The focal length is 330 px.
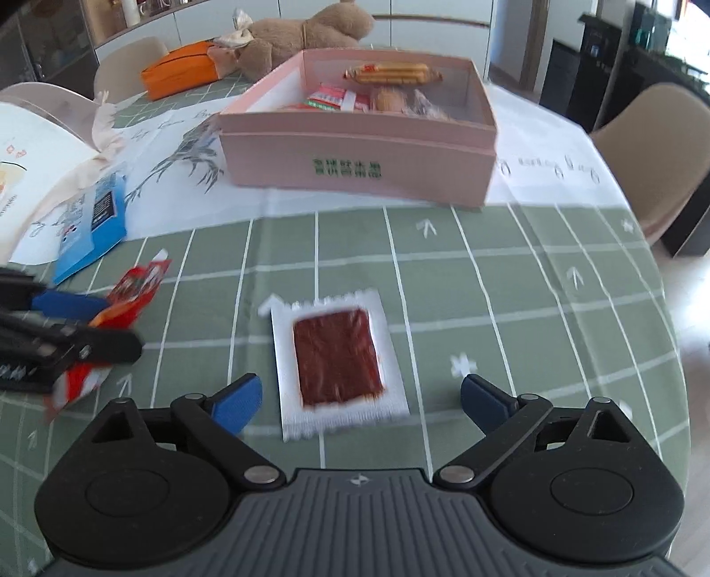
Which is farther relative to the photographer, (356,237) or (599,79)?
(599,79)

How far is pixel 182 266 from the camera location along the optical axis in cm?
20.4

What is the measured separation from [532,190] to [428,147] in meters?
0.113

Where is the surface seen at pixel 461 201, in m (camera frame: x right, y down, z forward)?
(0.073, -0.069, 0.221)

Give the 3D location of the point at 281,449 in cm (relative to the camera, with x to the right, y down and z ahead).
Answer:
(-3.6, 7.0, 13.9)

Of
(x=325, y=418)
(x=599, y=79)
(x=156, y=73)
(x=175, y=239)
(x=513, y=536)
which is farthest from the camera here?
(x=599, y=79)

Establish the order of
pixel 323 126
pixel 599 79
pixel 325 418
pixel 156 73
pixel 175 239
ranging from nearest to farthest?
pixel 325 418 → pixel 323 126 → pixel 175 239 → pixel 156 73 → pixel 599 79

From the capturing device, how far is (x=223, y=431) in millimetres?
71

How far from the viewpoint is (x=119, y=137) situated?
323mm

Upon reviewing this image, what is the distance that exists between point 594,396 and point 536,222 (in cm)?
13.4

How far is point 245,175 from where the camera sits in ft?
0.783

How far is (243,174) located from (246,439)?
195mm

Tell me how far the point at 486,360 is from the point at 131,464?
0.158m

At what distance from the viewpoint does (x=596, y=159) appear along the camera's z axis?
0.281 m

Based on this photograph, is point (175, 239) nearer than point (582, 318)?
No

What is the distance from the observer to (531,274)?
0.625 feet

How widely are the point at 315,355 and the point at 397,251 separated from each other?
8.3cm

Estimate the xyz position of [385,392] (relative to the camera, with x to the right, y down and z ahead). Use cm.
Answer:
(1.3, 4.5, 15.3)

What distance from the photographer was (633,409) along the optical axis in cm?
13.5

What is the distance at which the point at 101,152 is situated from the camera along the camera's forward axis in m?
0.311

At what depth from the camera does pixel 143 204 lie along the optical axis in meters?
0.250

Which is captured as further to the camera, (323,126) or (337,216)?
(337,216)

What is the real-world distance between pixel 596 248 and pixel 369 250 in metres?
0.174
